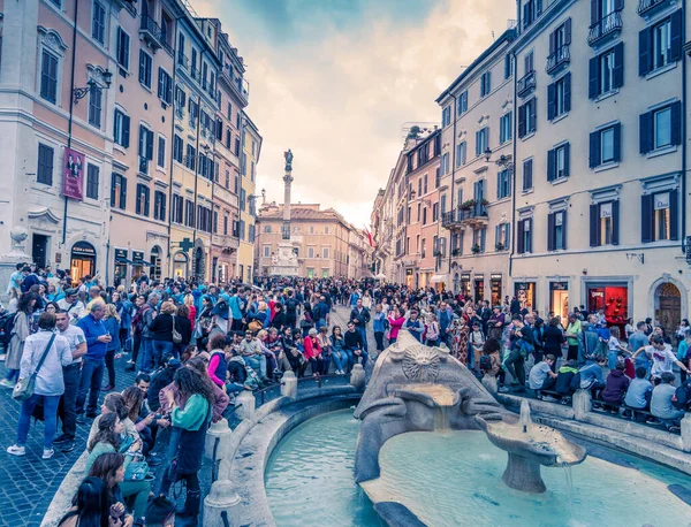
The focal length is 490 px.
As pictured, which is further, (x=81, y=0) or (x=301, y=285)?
(x=301, y=285)

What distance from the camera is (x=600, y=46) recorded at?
70.6 ft

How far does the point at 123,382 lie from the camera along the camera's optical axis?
10297 millimetres

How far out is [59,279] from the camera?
15656 mm

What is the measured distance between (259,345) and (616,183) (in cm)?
1701

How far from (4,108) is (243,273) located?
3011 centimetres

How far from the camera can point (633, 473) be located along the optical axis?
747 centimetres

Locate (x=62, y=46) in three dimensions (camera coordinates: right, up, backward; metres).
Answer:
(-10.95, 8.41, -19.14)

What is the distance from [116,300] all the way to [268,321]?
4.60m

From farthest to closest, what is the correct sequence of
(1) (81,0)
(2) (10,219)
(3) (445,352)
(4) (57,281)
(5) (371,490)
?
1. (1) (81,0)
2. (2) (10,219)
3. (4) (57,281)
4. (3) (445,352)
5. (5) (371,490)

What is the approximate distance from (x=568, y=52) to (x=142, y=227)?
23.3m

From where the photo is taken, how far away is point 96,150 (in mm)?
21781

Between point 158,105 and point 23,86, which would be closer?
point 23,86

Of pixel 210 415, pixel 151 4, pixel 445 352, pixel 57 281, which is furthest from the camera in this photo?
pixel 151 4

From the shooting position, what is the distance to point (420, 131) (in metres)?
53.1

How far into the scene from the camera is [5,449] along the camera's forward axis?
6402 millimetres

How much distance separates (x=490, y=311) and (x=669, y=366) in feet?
25.7

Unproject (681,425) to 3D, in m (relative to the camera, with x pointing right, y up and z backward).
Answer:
(5.34, -2.58, -7.86)

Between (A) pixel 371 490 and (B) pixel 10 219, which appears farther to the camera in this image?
(B) pixel 10 219

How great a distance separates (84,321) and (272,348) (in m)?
5.20

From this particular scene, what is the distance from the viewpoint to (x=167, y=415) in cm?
585

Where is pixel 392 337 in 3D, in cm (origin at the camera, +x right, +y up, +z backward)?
(146, -232, -1543)

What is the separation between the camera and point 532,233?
2625 centimetres
